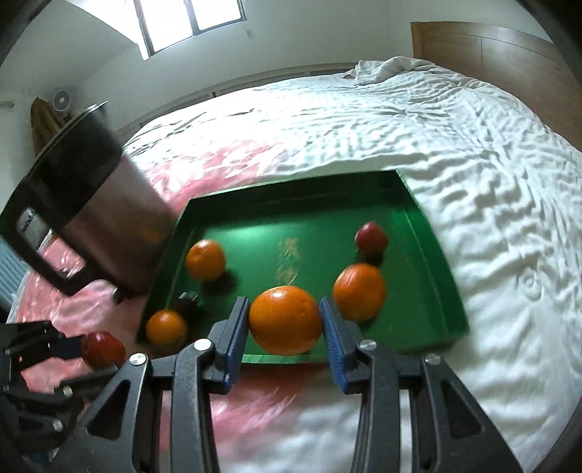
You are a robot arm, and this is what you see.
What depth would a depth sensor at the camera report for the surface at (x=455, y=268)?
18 centimetres
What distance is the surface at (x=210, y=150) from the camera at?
45 centimetres
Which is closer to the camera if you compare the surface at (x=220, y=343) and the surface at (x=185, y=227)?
the surface at (x=220, y=343)
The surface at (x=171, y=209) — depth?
28 centimetres
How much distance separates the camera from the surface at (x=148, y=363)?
6 centimetres
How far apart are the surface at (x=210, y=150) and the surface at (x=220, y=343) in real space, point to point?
47 centimetres
